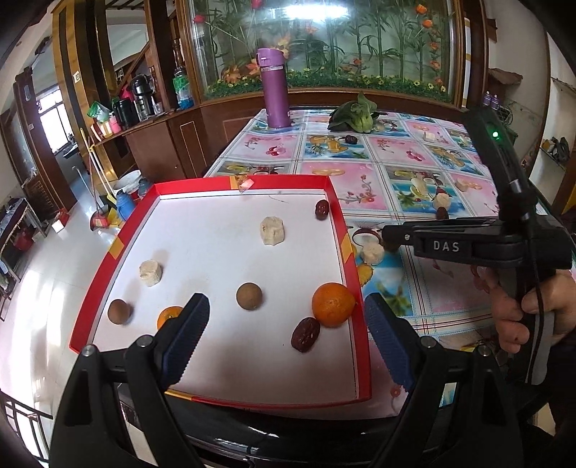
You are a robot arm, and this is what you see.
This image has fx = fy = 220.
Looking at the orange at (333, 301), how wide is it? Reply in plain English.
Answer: That'd be about 1.3 inches.
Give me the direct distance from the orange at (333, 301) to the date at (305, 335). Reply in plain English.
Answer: My estimate is 1.3 inches.
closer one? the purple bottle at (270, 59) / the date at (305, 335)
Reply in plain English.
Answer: The date is nearer the lens.
